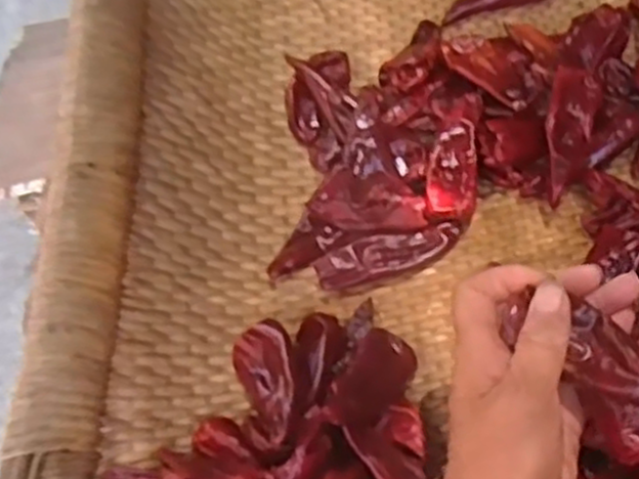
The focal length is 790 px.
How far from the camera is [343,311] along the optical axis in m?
0.51

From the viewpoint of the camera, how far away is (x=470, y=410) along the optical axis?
32.5 centimetres

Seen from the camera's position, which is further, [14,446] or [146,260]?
[146,260]

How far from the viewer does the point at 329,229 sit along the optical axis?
532mm

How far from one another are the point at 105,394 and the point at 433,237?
208mm

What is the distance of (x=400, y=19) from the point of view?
2.017 feet

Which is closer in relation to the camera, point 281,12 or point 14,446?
point 14,446

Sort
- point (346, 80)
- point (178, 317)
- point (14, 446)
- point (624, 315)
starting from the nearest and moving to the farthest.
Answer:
point (624, 315)
point (14, 446)
point (178, 317)
point (346, 80)

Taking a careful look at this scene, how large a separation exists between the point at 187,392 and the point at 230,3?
0.971 ft

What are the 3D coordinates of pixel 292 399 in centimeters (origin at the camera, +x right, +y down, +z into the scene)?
(-1.2, 8.5, 43.8)

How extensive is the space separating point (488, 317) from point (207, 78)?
1.017 feet

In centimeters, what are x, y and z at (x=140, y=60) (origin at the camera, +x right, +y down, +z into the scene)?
(-11.0, -11.6, 54.5)

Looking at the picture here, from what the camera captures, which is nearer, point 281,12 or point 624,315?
point 624,315

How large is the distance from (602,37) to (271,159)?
25.1cm

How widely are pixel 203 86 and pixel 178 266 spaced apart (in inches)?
5.43

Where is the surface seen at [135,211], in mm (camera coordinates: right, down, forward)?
(-106, -18, 512)

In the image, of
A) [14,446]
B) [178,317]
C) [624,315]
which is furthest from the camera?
[178,317]

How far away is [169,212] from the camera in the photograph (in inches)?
20.65

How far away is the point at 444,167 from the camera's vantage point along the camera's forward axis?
51.9 cm

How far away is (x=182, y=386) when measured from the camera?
483mm

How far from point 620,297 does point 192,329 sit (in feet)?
0.85

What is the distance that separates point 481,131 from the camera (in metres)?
0.52

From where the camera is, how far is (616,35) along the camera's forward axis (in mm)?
539
